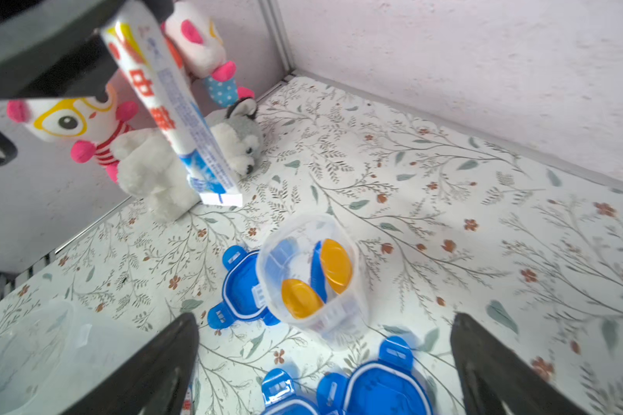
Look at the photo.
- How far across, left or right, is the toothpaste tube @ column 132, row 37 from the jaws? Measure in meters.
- Around 0.074 m left.
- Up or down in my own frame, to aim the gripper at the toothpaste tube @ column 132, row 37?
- Move up.
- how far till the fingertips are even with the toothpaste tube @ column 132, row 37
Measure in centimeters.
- 4.8 cm or so.
